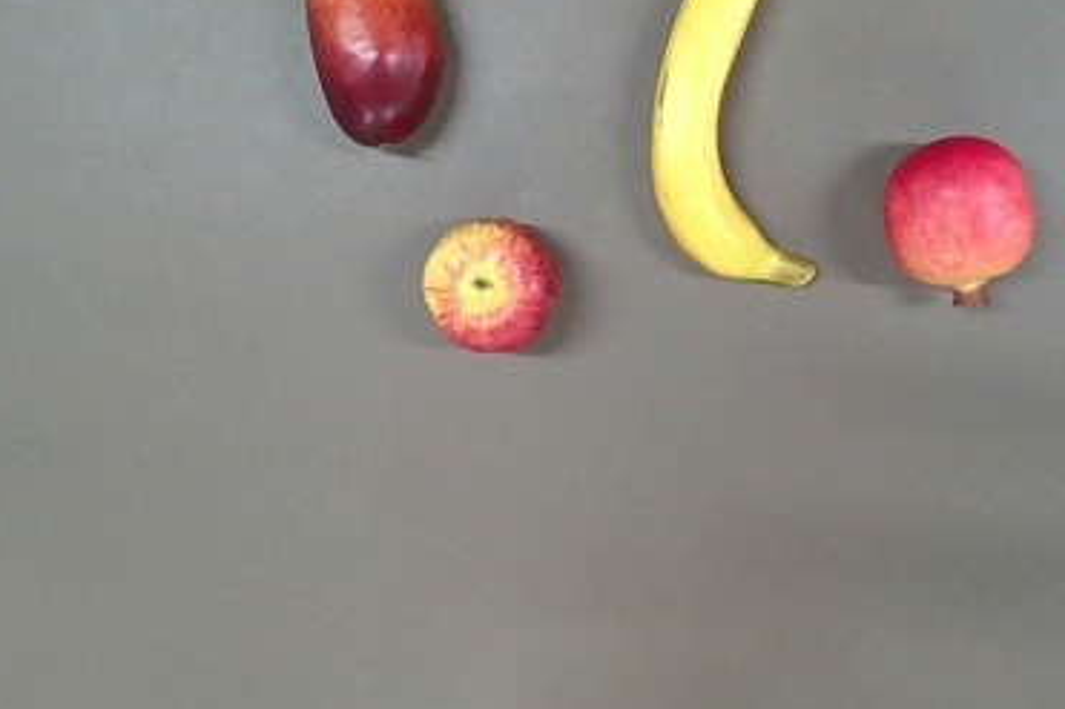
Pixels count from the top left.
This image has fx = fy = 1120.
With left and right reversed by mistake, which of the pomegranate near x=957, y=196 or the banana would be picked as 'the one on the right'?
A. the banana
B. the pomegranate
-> A.
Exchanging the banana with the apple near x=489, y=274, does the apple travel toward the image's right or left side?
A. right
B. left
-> A.
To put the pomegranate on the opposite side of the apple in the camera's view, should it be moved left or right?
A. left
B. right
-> A.
